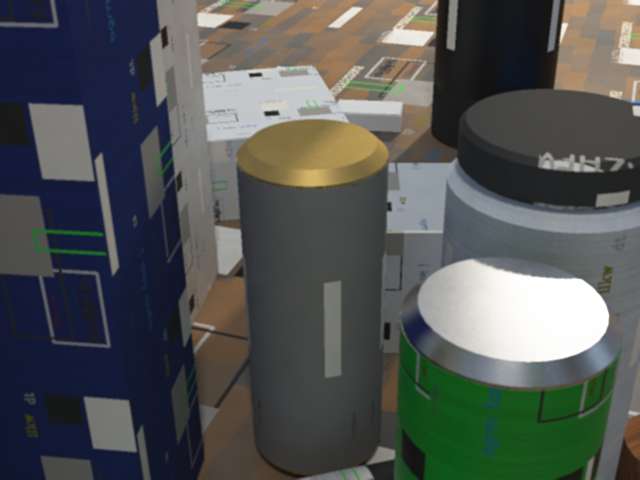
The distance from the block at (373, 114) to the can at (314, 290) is 375 millimeters.
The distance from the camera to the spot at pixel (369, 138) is 299 millimeters.
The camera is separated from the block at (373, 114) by 650 millimeters.
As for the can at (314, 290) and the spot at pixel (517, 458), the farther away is the can at (314, 290).
